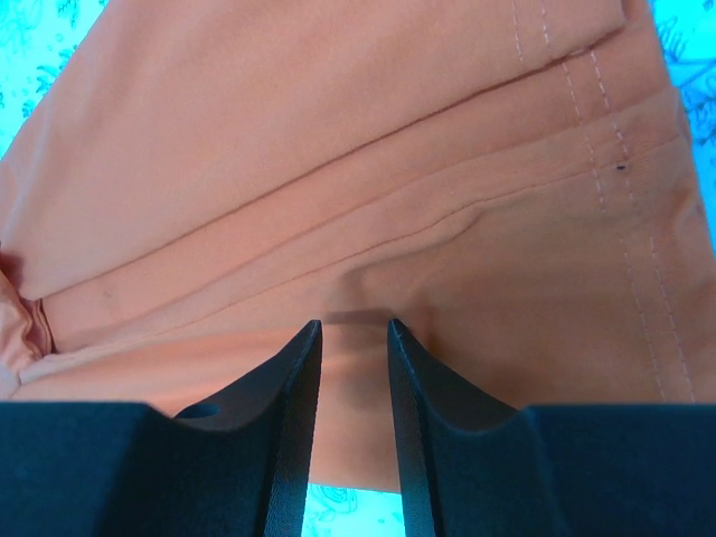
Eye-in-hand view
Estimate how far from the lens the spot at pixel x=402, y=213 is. Estimated at 13.5 centimetres.
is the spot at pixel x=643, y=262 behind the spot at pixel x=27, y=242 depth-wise no
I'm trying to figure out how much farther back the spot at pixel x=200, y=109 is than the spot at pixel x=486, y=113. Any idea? Looks like 5.6 centimetres.
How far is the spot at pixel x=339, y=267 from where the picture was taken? Its depth is about 15.2 centimetres.
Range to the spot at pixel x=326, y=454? The depth is 18.2 centimetres.
